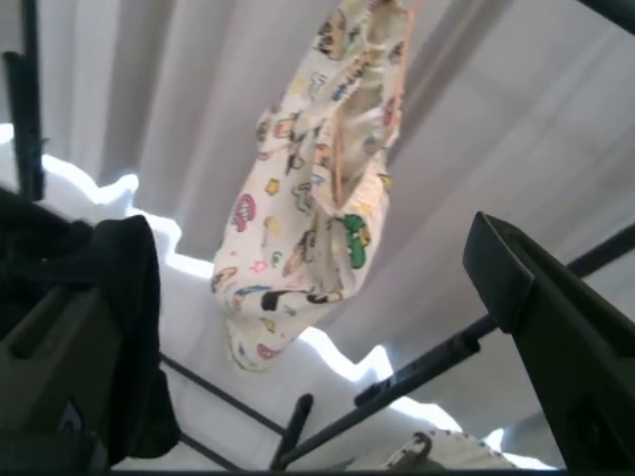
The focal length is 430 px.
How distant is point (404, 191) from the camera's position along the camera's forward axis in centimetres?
99.3

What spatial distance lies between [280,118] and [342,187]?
0.24m

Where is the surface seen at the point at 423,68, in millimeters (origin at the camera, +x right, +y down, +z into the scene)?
(199, -322, 828)

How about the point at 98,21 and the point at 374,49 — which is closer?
the point at 374,49

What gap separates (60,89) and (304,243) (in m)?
1.15

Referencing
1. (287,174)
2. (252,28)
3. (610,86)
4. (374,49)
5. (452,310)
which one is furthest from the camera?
(452,310)

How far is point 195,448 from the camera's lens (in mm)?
1049

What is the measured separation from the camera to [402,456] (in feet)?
2.46

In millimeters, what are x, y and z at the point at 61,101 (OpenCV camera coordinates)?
(-794, -426, 1249)

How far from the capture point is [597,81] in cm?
72.8

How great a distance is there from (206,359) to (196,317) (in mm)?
131

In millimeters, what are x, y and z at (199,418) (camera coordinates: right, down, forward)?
(-311, 477, 1101)

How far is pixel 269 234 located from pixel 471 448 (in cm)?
64.1

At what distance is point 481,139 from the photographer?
86.7 cm

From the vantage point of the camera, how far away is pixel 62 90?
4.011ft

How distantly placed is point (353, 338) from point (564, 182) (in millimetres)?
776

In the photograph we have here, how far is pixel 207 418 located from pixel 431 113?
92.3 centimetres

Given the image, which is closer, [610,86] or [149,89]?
[610,86]

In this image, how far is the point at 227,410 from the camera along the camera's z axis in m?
1.14

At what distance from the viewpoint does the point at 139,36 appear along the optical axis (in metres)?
1.04

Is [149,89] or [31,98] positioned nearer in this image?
[31,98]

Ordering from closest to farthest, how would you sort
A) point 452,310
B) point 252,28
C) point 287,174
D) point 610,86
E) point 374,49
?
point 374,49, point 287,174, point 610,86, point 252,28, point 452,310

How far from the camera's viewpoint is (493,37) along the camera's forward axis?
2.466ft
